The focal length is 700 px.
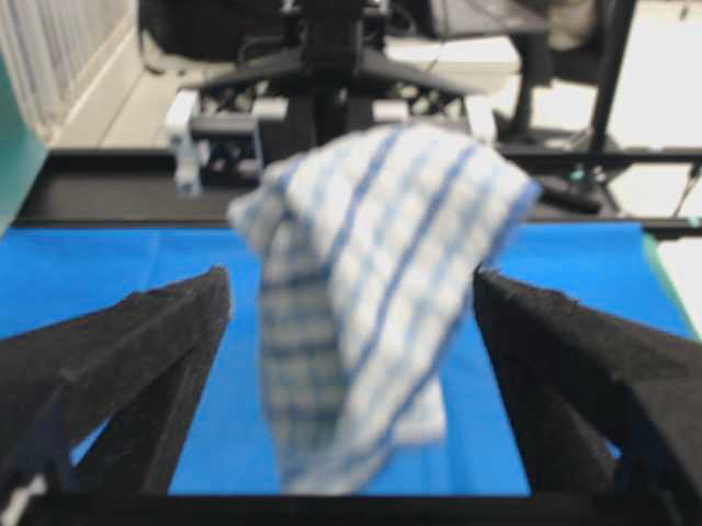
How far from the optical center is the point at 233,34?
4.528ft

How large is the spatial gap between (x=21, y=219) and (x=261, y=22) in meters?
0.761

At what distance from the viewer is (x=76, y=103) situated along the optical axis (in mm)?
2466

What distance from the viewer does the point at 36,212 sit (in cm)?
80.3

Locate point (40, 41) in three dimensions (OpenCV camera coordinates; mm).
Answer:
(-953, -695, 2218)

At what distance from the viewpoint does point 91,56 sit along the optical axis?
8.731ft

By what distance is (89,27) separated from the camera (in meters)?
2.669

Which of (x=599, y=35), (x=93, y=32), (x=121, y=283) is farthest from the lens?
(x=93, y=32)

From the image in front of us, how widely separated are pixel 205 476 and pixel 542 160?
1.977ft

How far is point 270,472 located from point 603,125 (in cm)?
62.0

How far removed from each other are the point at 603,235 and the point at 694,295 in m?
0.111

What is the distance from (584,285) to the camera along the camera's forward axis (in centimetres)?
68.1

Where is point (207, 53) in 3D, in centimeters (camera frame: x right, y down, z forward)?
(-26.0, -40.9, 138.8)

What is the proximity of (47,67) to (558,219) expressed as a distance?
199.6 centimetres

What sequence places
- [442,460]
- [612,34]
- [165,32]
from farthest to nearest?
[165,32] → [612,34] → [442,460]

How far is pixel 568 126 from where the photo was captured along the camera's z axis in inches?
98.20

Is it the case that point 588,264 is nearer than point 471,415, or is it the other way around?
point 471,415

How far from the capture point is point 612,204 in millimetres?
819

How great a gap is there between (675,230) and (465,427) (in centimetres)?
38.4

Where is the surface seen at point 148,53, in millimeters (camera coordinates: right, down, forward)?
(-392, -425, 1441)

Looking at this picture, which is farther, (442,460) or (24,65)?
(24,65)

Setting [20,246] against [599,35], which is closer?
[20,246]

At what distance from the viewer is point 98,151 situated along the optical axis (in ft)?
2.947
